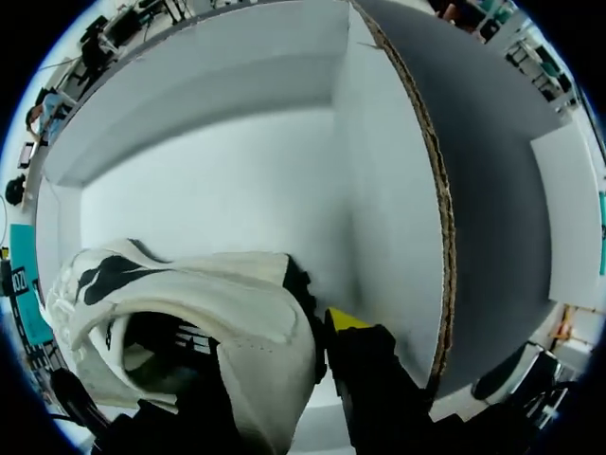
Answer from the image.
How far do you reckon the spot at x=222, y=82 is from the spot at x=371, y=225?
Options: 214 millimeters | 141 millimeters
141 millimeters

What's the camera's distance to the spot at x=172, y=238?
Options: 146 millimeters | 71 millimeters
146 millimeters

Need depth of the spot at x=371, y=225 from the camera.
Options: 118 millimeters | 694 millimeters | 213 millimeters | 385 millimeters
118 millimeters

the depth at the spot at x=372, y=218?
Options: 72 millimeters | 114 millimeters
114 millimeters

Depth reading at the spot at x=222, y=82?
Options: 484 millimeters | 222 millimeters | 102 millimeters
102 millimeters

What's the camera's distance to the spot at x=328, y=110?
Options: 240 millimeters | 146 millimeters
146 millimeters

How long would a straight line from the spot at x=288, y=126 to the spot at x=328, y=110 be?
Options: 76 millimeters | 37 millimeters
37 millimeters

